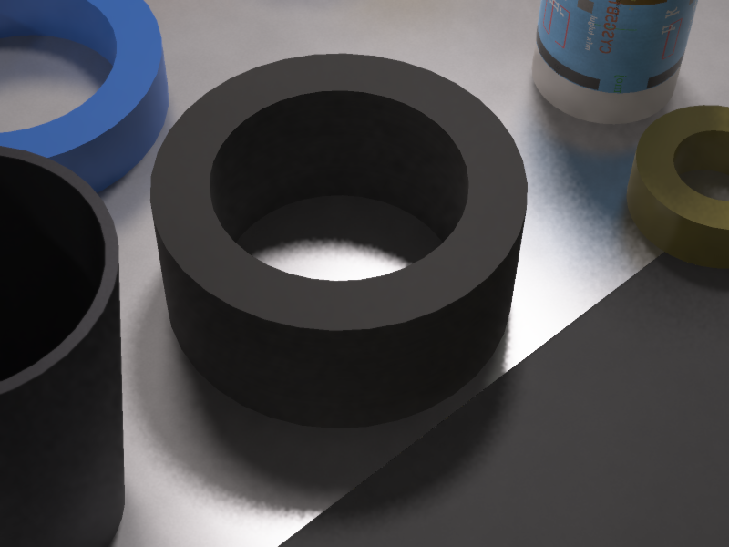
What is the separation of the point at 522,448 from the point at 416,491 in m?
0.034

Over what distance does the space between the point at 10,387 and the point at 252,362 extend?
11.1cm

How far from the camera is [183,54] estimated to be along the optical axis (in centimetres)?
50.4

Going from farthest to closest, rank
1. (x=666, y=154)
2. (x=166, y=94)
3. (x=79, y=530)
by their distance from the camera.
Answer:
(x=166, y=94) > (x=666, y=154) > (x=79, y=530)

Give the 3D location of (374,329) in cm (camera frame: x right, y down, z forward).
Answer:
(0.3, 1.5, 36.5)

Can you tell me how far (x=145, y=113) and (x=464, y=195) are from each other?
0.119 m

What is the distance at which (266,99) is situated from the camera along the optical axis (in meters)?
0.420

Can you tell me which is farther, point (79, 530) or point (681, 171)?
point (681, 171)

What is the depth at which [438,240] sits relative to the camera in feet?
1.469

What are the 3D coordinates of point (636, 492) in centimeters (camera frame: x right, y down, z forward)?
(7.8, 6.3, 38.9)

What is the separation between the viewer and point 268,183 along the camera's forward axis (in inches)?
17.46

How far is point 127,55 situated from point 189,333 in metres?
0.117

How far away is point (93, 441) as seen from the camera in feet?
1.068

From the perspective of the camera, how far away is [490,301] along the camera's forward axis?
38.9cm

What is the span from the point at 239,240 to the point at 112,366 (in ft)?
0.440

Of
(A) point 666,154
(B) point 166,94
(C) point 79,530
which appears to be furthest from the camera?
(B) point 166,94

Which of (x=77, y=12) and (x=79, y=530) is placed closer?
(x=79, y=530)

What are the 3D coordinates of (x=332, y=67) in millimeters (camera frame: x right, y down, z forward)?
(-10, -65, 429)

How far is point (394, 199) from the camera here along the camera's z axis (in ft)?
1.491

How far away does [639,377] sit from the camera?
414mm

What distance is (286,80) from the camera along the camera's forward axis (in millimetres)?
425

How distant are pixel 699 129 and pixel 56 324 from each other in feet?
0.735
